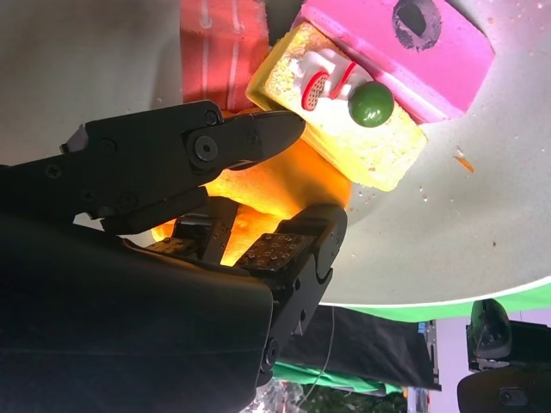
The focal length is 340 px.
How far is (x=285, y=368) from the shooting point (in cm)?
88.1

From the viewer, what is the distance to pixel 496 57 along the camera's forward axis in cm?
13.2

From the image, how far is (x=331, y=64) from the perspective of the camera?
0.129 m

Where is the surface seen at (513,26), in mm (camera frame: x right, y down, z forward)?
(86, -66, 121)

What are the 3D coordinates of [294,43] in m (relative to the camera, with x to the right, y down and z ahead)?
(0.006, -0.062, 0.128)

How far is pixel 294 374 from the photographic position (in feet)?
2.884

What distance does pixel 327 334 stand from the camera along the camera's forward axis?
36.29 inches

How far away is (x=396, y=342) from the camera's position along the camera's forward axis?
0.982 m

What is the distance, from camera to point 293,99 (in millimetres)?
134

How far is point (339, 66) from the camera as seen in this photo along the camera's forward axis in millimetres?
130

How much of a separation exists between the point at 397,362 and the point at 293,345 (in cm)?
32.3

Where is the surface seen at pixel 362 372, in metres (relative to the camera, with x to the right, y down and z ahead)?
(0.227, 0.454, 0.907)

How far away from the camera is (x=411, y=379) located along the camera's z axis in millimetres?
948
